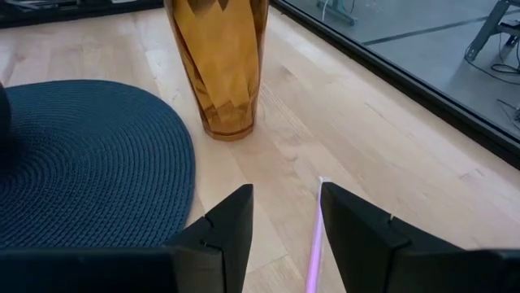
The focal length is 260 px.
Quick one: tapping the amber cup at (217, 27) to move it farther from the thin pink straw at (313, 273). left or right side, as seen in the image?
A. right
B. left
A.
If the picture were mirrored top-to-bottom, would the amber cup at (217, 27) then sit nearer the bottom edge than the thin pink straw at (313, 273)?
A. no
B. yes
B.
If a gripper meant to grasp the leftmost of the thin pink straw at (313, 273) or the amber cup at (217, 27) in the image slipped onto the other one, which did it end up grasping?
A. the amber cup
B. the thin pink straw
B.
